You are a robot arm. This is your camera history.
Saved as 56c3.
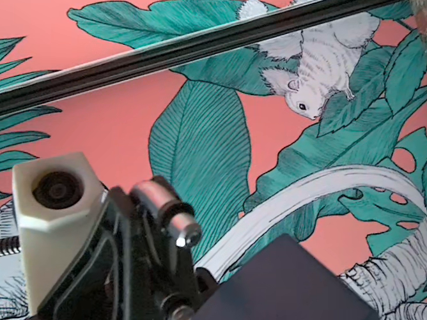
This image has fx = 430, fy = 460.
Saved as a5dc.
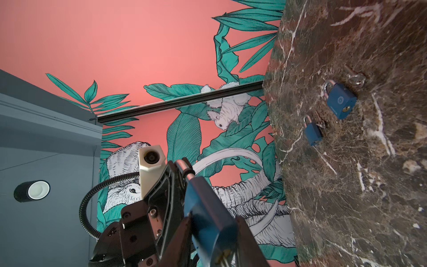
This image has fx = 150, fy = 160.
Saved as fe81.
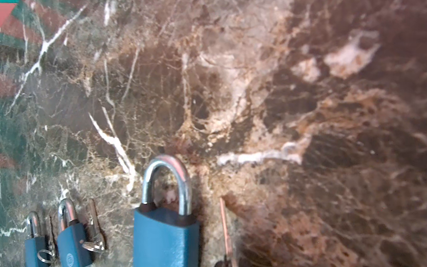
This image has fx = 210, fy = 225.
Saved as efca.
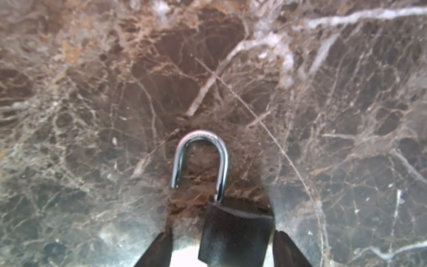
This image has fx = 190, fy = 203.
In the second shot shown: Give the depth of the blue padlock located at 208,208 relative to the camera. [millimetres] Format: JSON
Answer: {"value_mm": 81}
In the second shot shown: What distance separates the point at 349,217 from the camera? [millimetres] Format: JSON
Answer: {"value_mm": 254}
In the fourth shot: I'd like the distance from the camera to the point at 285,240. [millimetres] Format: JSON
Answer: {"value_mm": 79}
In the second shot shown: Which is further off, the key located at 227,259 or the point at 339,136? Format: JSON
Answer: {"value": "point at 339,136"}
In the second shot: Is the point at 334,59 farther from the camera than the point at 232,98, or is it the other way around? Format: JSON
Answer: {"value": "point at 232,98"}
